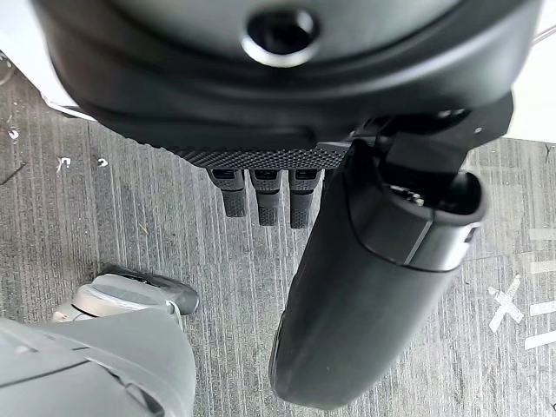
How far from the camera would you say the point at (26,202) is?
The camera is 18.6 in from the point at (26,202).
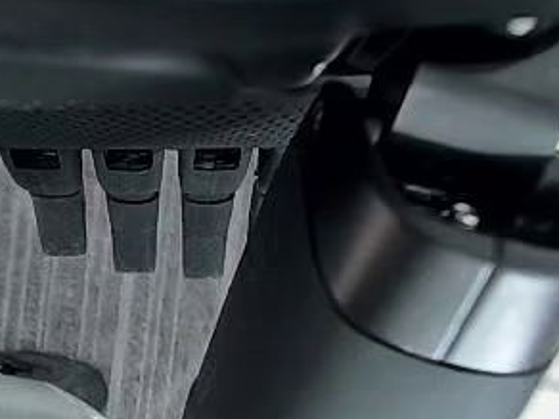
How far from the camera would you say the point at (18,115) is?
The camera is 3.4 in from the point at (18,115).
